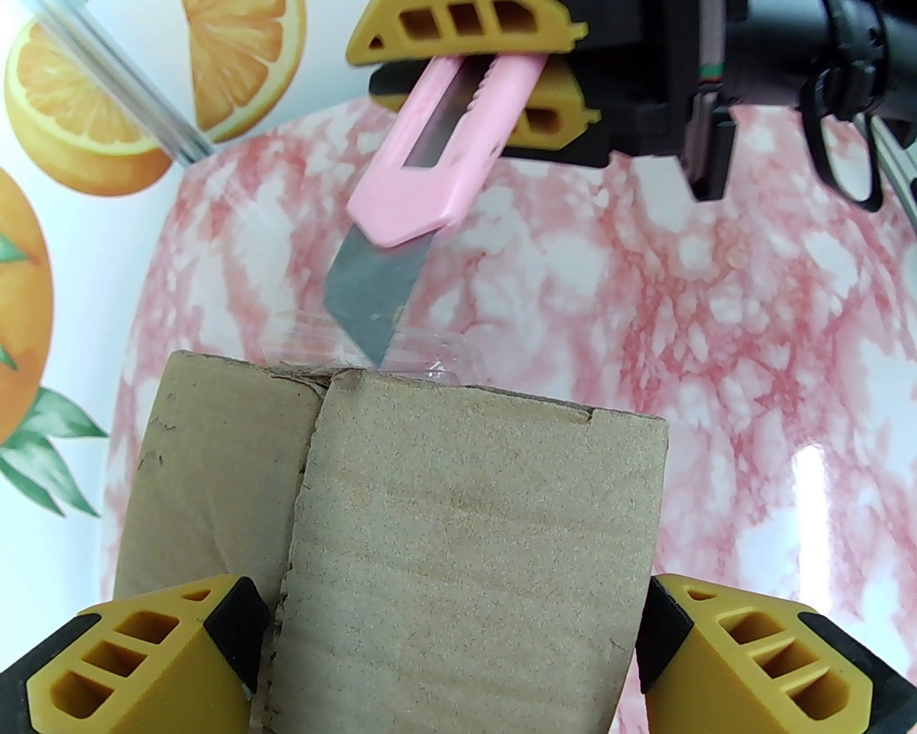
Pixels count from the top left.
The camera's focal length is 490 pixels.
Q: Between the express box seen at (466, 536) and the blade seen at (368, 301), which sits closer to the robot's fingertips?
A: the express box
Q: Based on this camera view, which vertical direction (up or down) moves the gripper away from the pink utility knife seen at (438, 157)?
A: down
